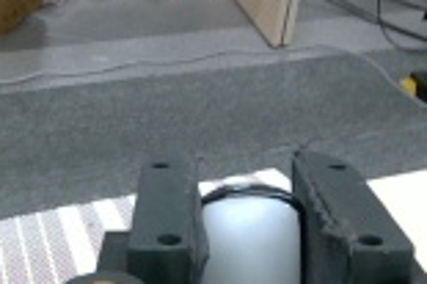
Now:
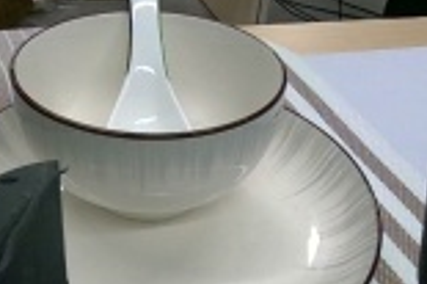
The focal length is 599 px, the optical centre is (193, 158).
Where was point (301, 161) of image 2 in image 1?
out of view
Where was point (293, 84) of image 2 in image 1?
out of view
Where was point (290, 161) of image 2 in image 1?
out of view
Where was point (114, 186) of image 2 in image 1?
out of view
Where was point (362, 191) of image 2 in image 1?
out of view
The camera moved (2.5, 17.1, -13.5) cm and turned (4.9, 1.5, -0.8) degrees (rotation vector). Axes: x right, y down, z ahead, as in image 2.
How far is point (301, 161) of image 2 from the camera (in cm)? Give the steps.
Match in image 1: out of view, so can't triangulate
Depth by eye ≈ 29.2 cm
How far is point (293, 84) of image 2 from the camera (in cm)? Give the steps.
Match in image 1: out of view, so can't triangulate
Depth by eye ≈ 39.8 cm
